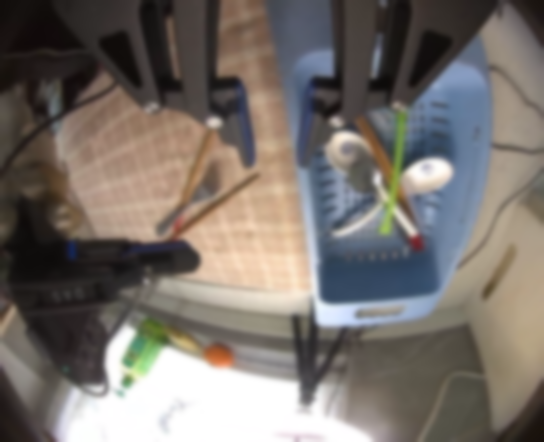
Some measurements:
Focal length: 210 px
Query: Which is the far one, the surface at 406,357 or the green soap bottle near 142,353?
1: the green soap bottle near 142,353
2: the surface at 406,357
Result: 1
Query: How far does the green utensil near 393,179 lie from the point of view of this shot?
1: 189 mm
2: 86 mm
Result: 1
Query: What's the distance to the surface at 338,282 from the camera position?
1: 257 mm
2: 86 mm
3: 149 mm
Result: 1
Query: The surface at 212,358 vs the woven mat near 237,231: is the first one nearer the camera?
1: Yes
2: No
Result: 2
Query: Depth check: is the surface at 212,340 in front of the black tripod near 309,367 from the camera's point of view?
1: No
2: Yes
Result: 1
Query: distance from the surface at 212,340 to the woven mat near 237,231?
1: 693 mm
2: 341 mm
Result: 2
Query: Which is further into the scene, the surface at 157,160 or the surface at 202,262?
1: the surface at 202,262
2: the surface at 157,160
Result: 1
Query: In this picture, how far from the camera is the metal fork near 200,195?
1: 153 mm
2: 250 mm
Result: 2
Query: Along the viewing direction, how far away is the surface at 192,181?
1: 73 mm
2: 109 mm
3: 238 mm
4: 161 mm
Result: 3
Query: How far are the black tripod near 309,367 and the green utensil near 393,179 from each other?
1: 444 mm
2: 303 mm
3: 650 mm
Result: 2
